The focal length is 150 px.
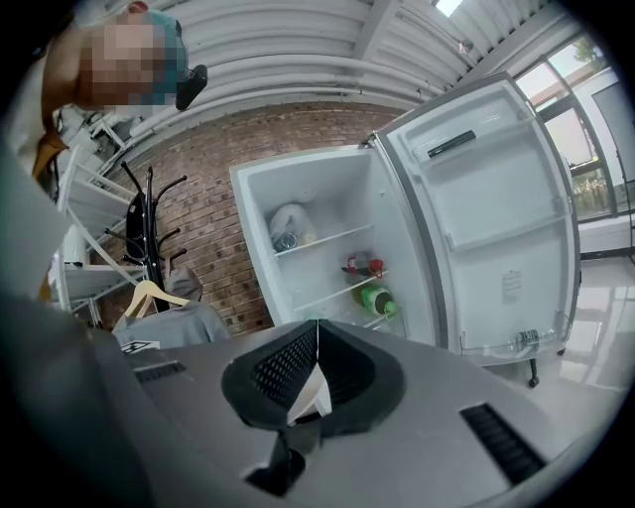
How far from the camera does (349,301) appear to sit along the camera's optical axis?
0.807 meters

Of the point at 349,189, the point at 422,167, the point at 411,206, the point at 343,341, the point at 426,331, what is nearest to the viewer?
the point at 343,341

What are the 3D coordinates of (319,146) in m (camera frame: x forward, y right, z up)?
(1.006, 0.009, 0.804)

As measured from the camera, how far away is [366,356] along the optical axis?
0.062m

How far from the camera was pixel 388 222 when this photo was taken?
49.1 cm

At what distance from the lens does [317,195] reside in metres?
0.628

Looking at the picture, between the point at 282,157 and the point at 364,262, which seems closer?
the point at 282,157

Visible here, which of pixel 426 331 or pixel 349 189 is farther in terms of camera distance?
pixel 349 189

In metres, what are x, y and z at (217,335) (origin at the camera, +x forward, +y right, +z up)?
(0.390, -0.322, -0.268)

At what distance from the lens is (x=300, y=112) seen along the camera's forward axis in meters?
1.004

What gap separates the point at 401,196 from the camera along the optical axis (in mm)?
402

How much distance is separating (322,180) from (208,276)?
0.843 m

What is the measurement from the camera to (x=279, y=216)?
57.6 cm

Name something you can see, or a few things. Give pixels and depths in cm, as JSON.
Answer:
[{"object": "fridge shelves", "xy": [326, 248], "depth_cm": 81.3}]

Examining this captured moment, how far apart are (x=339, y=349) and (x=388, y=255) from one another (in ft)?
1.729

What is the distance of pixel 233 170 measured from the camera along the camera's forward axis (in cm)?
35.1

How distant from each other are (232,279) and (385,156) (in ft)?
3.134

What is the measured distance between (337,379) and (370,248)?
60.7cm
